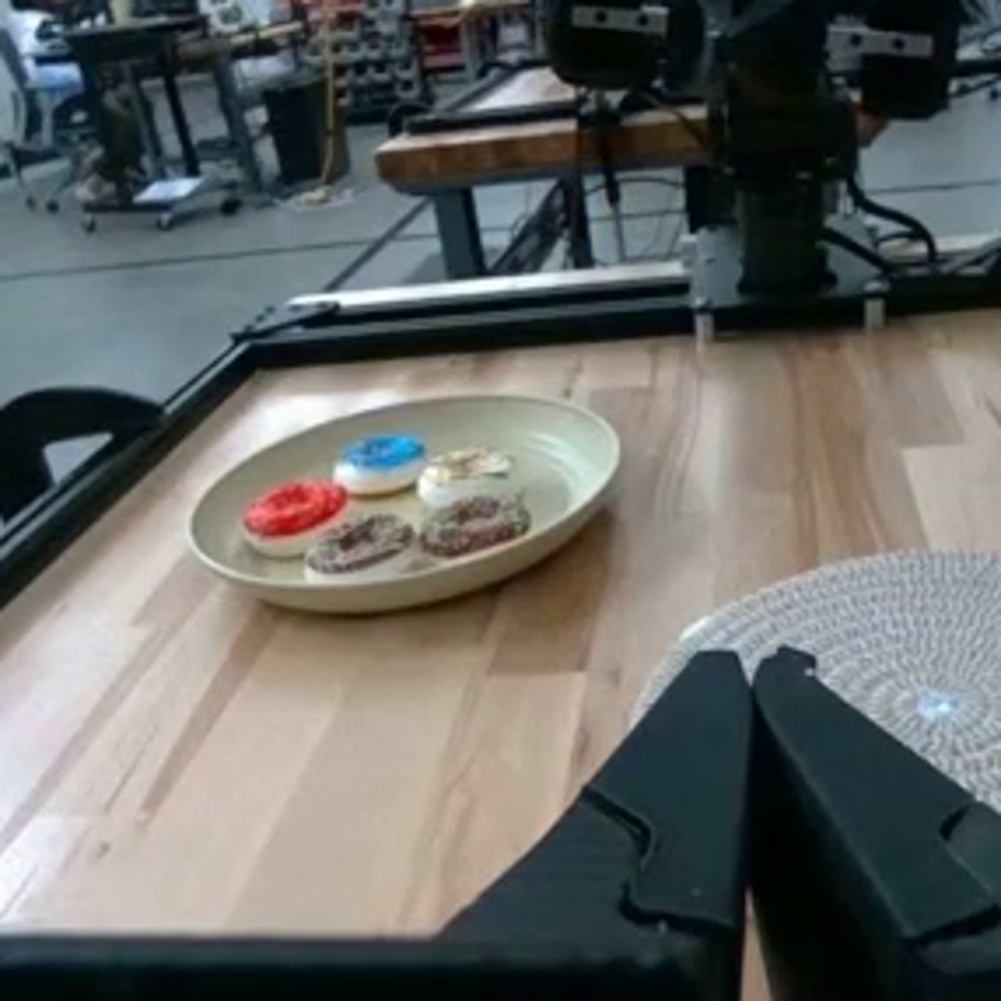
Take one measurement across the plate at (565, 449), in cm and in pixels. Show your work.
Actual size ≈ 19.4 cm
Opposite edges: (196, 551), (617, 458)
Size in the image = √((617 - 196)² + (551 - 458)²) = 431 px
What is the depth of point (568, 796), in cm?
36.6
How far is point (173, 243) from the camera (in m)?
4.636
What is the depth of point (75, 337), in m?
3.590
